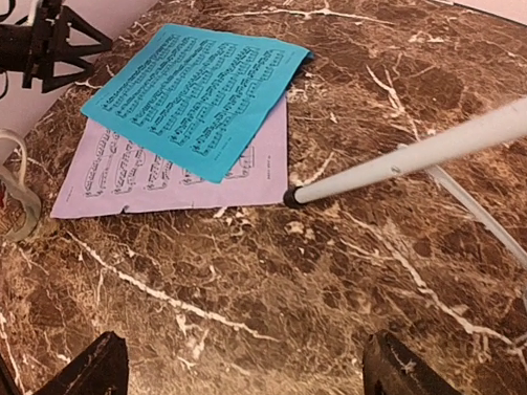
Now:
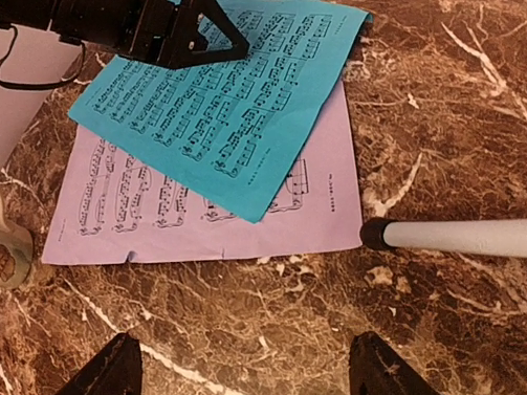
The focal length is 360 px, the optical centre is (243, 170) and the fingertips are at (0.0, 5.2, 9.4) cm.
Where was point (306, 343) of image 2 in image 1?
[241, 270]
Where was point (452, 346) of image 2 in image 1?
[341, 276]
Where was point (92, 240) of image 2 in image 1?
[95, 200]
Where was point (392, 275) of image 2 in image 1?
[303, 227]
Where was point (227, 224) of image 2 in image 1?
[197, 186]
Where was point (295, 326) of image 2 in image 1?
[235, 258]
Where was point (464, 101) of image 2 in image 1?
[370, 119]
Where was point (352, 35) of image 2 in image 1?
[296, 65]
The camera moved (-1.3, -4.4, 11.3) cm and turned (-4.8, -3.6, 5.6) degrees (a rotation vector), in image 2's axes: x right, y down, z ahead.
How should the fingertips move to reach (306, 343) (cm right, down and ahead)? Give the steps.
Match in image 1: (241, 270)
Lens distortion: too large to triangulate
Depth by eye: about 19.6 cm
Right of the camera: about 3.8 cm
Down from the camera: about 10.3 cm
Offset = (right, down, depth) - fingertips = (3.8, 10.3, 19.6) - (0.0, 5.2, 9.4) = (3.8, 5.1, 10.2) cm
Between the fingers? no
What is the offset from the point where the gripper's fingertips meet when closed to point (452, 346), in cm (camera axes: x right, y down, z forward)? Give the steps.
Match in image 1: (341, 276)
Lens distortion: too large to triangulate
Depth by eye: about 16.0 cm
Right of the camera: about 11.6 cm
Down from the camera: about 9.7 cm
Offset = (right, down, depth) - fingertips = (11.6, 9.7, 16.0) - (0.0, 5.2, 9.4) = (11.6, 4.5, 6.6) cm
Between the fingers? no
